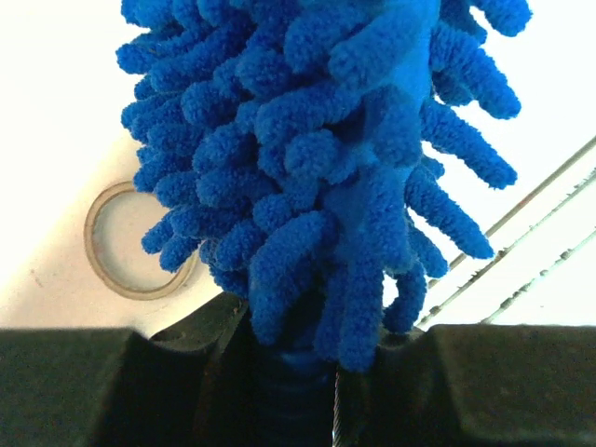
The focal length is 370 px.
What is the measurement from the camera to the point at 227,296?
0.104m

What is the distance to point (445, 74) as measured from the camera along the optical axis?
3.04 inches

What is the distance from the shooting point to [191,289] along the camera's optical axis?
0.946 ft

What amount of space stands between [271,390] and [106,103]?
0.890 feet

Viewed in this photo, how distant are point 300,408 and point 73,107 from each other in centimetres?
29.6

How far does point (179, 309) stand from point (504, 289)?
0.803 feet

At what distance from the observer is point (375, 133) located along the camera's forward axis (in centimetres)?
6.8

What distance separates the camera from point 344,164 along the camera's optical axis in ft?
0.229

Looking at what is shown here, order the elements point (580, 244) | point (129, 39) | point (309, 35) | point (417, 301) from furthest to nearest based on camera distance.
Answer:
point (129, 39) → point (580, 244) → point (417, 301) → point (309, 35)

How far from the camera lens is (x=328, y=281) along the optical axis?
79 millimetres

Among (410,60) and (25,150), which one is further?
(25,150)

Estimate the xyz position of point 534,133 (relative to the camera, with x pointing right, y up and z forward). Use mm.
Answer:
(159, 60, 244)

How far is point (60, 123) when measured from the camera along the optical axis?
0.939ft

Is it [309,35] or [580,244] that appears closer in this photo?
[309,35]

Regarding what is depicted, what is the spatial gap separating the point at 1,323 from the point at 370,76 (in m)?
0.386

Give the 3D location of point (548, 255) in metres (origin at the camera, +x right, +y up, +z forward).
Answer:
(0.174, -0.023, 0.251)

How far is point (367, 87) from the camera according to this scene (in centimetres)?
6.7

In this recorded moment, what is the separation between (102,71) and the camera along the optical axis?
0.908ft

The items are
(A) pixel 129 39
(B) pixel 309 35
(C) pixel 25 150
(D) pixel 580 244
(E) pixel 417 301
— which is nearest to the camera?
(B) pixel 309 35

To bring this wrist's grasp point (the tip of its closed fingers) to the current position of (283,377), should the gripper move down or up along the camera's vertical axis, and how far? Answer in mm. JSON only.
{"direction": "down", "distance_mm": 19}

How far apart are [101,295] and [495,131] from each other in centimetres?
32.5

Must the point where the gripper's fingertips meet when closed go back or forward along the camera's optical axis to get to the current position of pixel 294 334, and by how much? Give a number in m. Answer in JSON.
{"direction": "back", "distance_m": 0.064}

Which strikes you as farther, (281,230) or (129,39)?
(129,39)

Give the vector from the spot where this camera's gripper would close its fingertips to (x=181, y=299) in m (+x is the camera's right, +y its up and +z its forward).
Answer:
(-0.091, -0.043, 0.141)

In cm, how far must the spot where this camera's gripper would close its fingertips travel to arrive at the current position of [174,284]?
16.3

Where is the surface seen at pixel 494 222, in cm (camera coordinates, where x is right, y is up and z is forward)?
(13.7, 0.1, 25.3)

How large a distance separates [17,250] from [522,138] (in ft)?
1.316
